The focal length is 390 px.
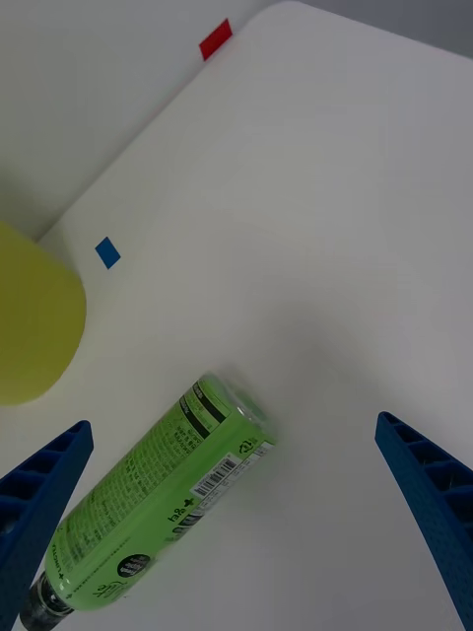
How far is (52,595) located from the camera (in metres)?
0.242

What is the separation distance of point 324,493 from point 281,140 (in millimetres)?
296

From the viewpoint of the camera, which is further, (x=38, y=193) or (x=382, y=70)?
(x=38, y=193)

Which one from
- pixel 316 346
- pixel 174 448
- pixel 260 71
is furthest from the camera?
pixel 260 71

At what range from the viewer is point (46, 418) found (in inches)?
14.01

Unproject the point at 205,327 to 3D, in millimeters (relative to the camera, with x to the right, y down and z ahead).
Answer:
(-22, 8, 319)

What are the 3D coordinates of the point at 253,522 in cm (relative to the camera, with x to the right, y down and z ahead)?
(1.4, 13.4, 25.3)

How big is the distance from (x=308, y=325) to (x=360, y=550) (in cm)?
14.4

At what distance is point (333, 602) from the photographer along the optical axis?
0.220 m

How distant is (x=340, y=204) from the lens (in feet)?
1.006

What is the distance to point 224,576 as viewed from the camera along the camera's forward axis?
249mm

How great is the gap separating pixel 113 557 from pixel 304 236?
0.257m

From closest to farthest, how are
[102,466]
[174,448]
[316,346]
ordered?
[174,448], [316,346], [102,466]

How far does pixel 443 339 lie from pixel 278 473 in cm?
13.7

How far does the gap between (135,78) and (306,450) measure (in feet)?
1.330

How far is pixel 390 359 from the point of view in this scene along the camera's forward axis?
252 millimetres

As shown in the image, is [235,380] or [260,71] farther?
[260,71]

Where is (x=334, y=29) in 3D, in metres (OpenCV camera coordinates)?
(0.101, -0.285, 0.377)

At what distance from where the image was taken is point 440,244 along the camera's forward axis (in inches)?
10.39

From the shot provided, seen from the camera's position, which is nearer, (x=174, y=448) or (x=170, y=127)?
(x=174, y=448)

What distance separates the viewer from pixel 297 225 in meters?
0.316

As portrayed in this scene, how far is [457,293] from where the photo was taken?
0.248m

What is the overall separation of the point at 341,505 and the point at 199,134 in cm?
36.4
